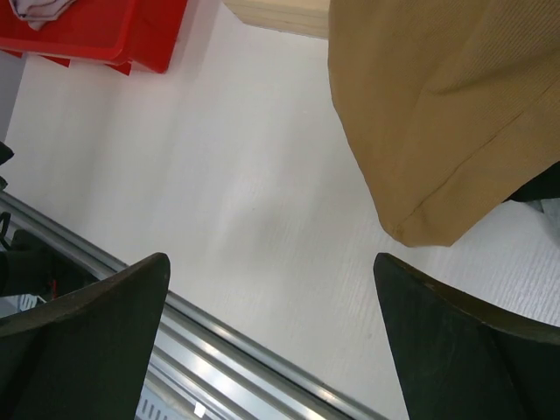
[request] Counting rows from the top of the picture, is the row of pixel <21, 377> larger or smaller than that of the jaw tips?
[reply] The row number is larger for pixel <21, 377>.
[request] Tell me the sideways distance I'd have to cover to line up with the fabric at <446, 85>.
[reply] Should be 0.110 metres right.
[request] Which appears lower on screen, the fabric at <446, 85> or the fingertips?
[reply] In the photo, the fingertips appear lower than the fabric at <446, 85>.
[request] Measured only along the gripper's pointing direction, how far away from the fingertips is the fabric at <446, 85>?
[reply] About 0.120 metres, forward only.
